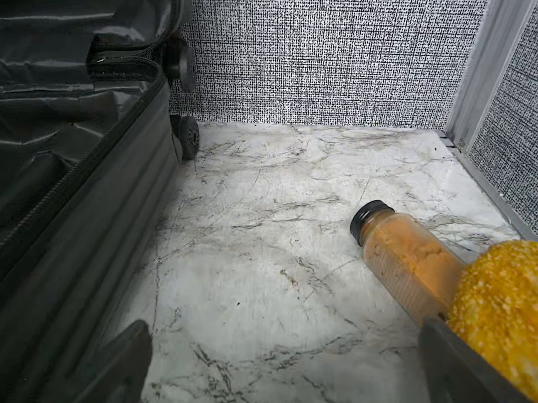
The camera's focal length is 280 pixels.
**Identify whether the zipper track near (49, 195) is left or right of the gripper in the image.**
Left

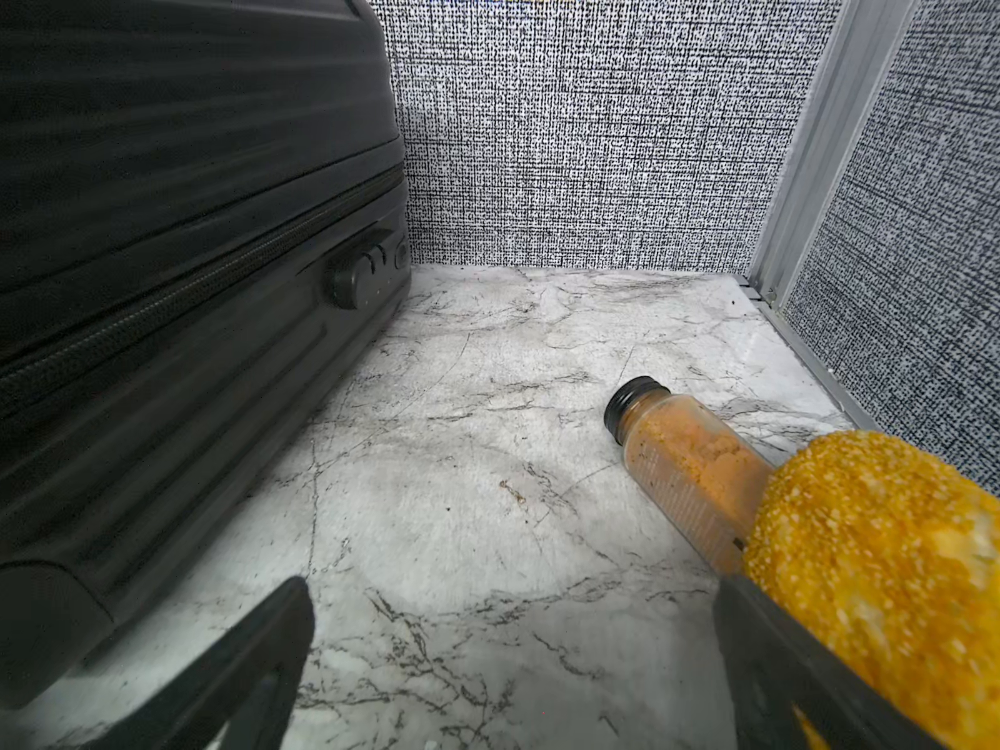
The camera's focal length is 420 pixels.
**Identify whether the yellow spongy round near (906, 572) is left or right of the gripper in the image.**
Right

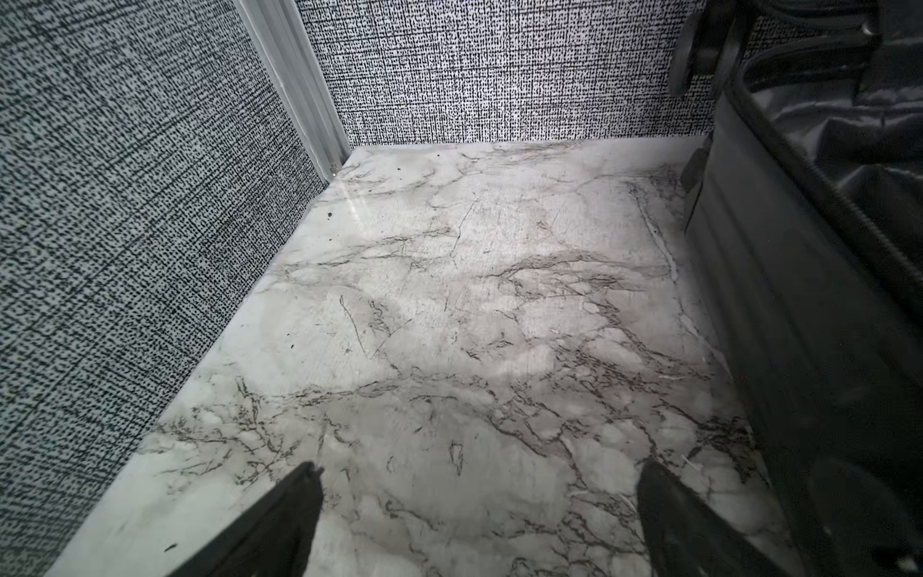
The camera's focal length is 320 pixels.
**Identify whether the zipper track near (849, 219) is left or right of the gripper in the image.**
Right

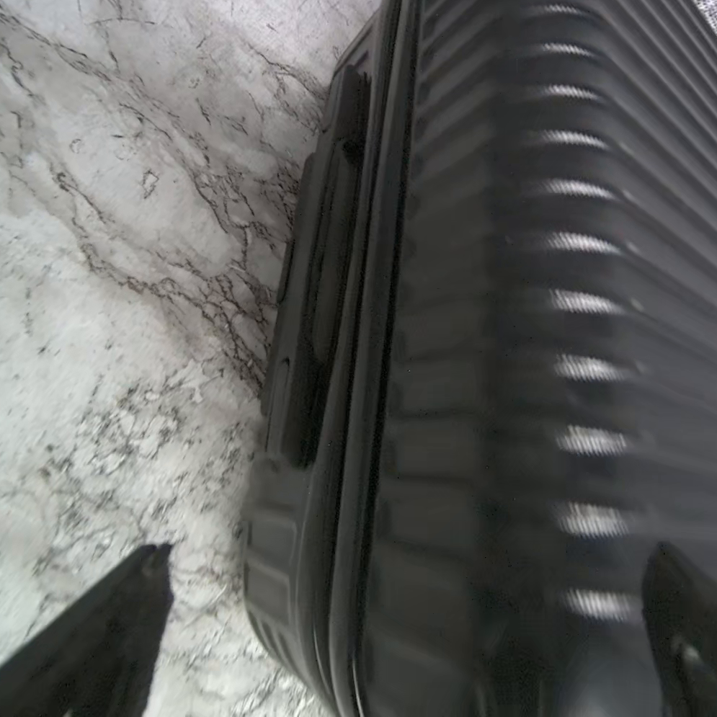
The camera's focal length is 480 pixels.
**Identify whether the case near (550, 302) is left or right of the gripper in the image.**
Right

